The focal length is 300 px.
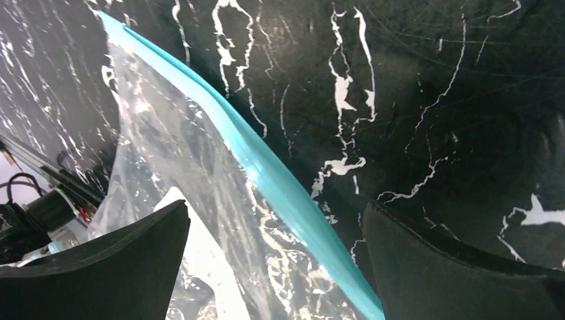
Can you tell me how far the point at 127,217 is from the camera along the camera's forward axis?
40.0cm

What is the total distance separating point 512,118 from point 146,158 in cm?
26.9

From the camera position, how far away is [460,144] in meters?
0.113

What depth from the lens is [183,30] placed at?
163 mm

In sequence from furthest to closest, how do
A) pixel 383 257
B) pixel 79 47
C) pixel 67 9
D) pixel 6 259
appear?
pixel 6 259, pixel 79 47, pixel 67 9, pixel 383 257

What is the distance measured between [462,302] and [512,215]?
0.069 m

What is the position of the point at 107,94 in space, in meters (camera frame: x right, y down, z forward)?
(-0.147, -0.055, 0.253)

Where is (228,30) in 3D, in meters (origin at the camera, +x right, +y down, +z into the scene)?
(-0.026, -0.062, 0.146)

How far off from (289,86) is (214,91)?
46 mm

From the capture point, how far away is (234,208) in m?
0.229

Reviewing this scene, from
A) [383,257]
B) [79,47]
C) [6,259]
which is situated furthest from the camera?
[6,259]

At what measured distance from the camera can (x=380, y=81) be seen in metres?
0.118

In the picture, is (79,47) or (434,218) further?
(79,47)

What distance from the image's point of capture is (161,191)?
296 millimetres

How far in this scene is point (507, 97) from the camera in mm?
97

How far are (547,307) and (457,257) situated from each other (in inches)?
1.07

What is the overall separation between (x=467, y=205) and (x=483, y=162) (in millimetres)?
22

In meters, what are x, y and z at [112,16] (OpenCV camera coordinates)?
(-0.108, -0.091, 0.192)

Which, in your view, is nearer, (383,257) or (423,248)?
(423,248)

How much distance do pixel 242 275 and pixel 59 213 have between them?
1.365 feet

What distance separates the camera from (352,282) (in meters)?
0.155

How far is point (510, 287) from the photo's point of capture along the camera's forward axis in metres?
0.054

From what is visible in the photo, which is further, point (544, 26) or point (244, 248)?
point (244, 248)
